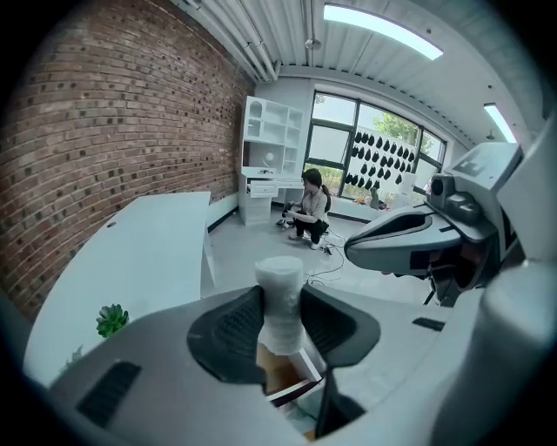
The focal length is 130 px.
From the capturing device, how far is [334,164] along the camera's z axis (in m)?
2.591

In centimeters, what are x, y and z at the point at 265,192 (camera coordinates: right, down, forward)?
(-18.2, -38.9, 167.8)

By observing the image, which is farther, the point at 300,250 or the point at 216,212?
the point at 216,212

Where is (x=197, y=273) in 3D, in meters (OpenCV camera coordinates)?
(-0.223, 0.141, 0.317)

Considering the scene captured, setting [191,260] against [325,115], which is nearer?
[191,260]

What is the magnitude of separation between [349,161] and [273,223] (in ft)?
6.824

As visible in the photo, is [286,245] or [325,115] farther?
[325,115]

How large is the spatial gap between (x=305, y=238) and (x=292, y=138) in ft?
5.609

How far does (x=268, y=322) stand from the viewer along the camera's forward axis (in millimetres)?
95

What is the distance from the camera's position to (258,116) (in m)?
1.679

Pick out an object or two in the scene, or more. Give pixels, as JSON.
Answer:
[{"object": "brown drawer", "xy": [284, 381]}]

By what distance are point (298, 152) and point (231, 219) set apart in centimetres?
168.4

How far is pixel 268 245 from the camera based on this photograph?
1.660 metres

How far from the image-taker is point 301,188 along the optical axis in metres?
2.140

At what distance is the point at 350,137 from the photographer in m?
2.251

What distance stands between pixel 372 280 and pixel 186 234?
1759 mm

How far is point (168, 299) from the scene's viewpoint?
226 millimetres

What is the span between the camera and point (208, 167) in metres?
1.505
